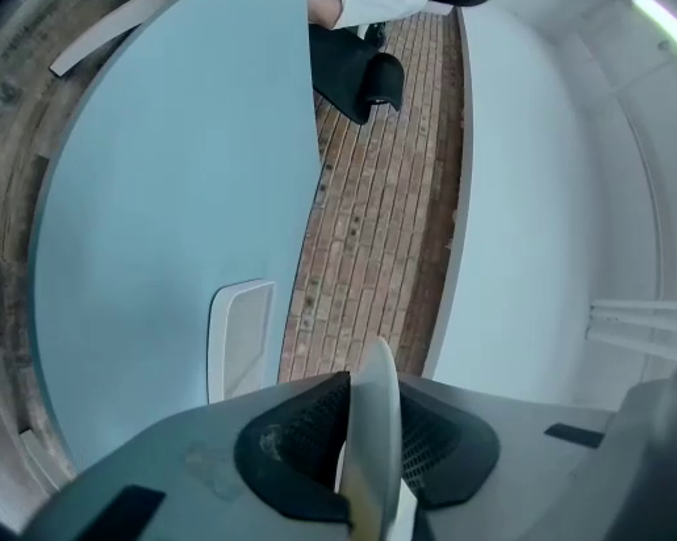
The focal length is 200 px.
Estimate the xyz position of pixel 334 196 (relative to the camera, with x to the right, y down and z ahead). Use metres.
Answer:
(-0.021, -0.335, 0.868)

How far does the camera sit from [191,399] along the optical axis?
223mm

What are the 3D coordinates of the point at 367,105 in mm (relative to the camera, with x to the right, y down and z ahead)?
(97, -634, 632)

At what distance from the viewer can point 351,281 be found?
0.868 metres

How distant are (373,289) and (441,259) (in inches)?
14.36

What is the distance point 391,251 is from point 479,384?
2.602ft

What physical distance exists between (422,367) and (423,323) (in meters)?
0.229

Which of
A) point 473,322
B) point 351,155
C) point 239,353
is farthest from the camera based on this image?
point 351,155

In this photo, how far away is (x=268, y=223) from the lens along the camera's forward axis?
1.422ft

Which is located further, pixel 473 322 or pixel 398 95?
pixel 473 322

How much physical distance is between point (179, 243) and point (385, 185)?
2.886 feet

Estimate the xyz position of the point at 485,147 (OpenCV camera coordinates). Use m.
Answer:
(0.734, -0.639, 0.764)

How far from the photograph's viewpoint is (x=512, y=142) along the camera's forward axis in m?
0.768

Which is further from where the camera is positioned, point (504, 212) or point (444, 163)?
point (444, 163)

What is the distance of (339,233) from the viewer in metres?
0.868

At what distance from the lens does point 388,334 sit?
0.873m

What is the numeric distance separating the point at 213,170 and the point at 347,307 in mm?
743

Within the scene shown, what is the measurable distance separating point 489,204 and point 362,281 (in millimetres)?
711

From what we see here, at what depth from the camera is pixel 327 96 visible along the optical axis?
54.5 centimetres

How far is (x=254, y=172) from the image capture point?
0.306m

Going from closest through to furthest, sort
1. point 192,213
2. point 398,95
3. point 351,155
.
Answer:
point 192,213 → point 398,95 → point 351,155

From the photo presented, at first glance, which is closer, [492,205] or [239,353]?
[239,353]

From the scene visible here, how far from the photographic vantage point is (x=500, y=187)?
761 mm
